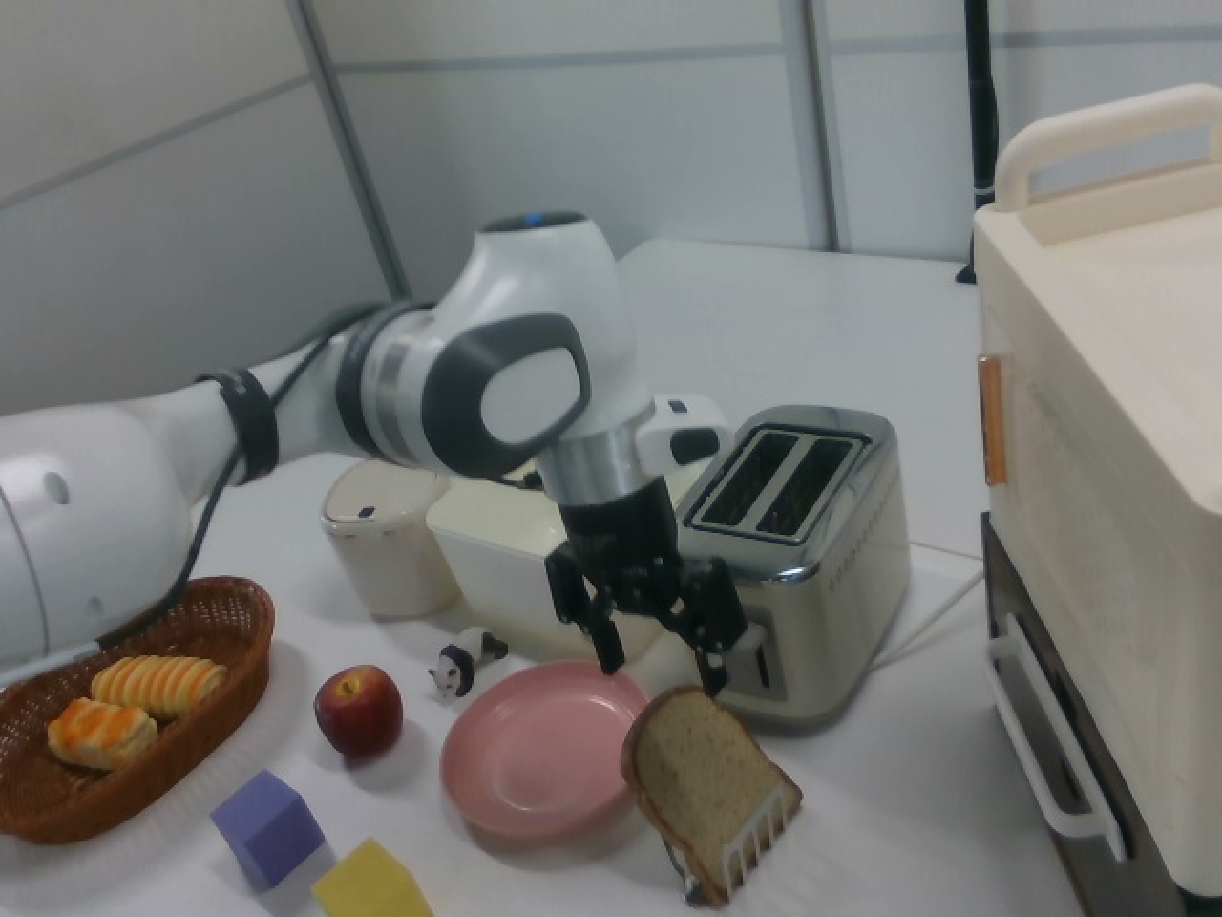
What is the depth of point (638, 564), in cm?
76.2
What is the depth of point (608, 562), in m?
0.761
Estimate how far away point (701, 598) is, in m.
0.763
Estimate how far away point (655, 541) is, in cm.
76.2
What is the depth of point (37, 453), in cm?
49.0
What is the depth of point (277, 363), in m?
0.690
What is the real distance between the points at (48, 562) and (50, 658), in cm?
6.1
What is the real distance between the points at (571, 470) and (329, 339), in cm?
16.9
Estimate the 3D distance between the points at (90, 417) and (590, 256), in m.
0.294
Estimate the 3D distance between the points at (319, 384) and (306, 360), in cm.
1.7
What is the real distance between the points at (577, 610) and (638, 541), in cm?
12.3
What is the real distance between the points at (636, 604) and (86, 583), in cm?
39.7
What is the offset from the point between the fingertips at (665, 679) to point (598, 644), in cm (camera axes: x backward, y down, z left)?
-0.6, -2.4, 4.9
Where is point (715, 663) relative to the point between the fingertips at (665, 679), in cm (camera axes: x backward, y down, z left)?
4.8, -2.0, -3.2
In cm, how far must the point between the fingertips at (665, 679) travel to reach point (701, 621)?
6.6
